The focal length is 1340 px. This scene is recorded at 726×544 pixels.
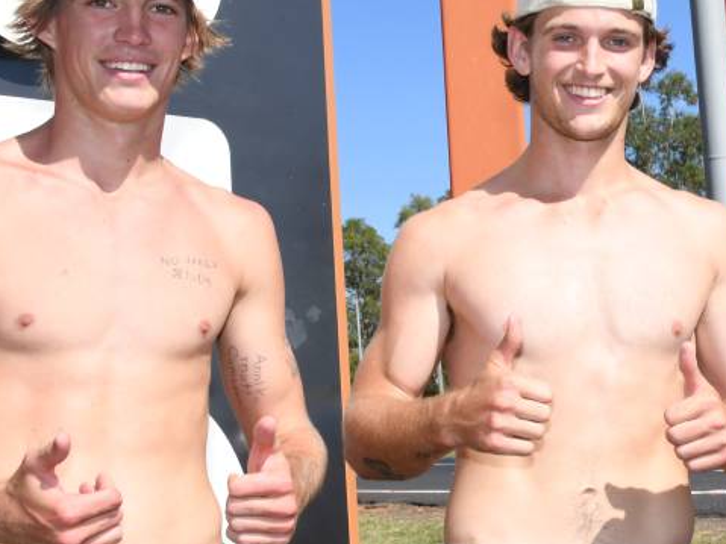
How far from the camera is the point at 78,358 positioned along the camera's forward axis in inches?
103

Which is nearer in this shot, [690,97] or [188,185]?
[188,185]

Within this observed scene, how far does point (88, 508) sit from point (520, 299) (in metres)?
1.01

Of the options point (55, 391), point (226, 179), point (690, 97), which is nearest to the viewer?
point (55, 391)

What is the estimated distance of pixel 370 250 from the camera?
2445 inches

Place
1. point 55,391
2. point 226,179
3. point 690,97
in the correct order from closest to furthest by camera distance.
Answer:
point 55,391, point 226,179, point 690,97

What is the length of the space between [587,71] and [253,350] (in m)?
0.92

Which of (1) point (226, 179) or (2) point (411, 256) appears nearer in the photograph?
(2) point (411, 256)

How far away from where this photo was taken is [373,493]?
25.0 metres

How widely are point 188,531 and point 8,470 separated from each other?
356 mm

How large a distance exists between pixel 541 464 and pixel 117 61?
1166 millimetres

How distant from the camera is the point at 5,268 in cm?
261

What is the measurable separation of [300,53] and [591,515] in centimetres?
244

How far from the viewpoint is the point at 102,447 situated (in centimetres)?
260

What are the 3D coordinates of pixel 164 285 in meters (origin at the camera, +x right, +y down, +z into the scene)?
(-0.38, 0.03, 2.73)

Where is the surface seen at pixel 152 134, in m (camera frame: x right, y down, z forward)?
(-0.43, -0.28, 2.86)

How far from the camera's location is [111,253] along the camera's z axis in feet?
8.88

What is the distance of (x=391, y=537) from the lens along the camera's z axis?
1671 cm

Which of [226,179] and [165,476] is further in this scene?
[226,179]

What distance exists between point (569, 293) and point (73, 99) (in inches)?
42.3

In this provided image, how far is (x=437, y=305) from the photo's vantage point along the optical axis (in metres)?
2.88

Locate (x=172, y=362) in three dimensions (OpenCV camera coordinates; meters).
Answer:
(-0.37, 0.18, 2.70)

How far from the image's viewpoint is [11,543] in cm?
230
